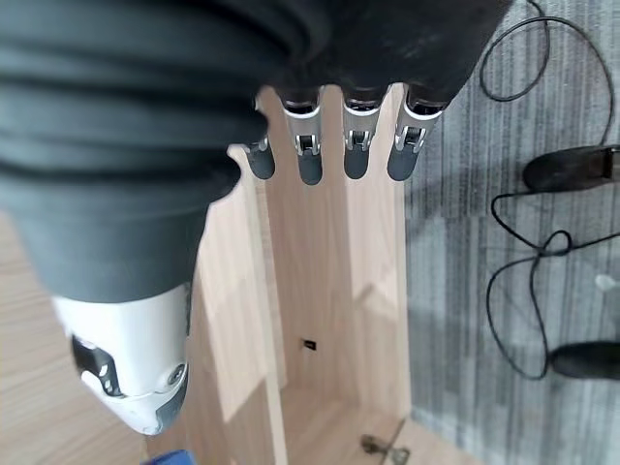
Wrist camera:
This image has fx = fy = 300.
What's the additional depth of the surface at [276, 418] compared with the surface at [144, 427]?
310 millimetres

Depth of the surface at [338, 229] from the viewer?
706 millimetres

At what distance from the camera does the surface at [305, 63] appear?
67 millimetres

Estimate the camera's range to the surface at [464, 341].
661 millimetres

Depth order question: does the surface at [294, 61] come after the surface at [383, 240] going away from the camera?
nope

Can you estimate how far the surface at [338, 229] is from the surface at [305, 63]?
646 millimetres

